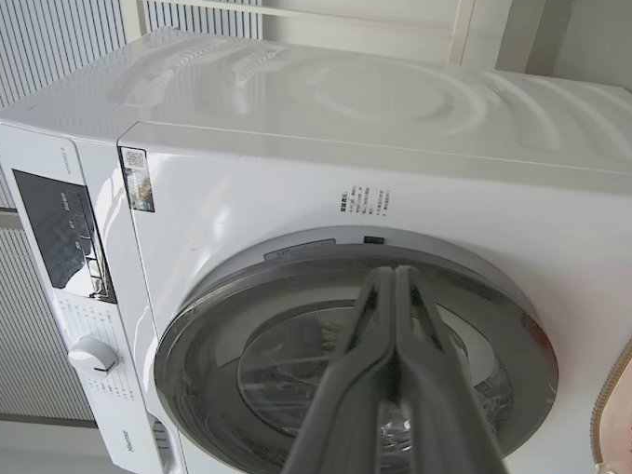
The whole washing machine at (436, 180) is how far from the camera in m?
About 0.426 m from the camera.

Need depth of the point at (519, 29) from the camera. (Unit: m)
1.075 m, roughly.

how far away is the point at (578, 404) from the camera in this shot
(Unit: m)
Its depth is about 0.571 m.

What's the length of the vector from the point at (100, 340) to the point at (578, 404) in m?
Close to 0.611 m.

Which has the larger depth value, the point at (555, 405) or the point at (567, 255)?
The point at (555, 405).

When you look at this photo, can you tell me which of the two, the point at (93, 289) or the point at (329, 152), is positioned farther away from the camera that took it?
The more distant is the point at (93, 289).

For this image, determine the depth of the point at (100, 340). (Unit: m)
0.569 m, roughly.

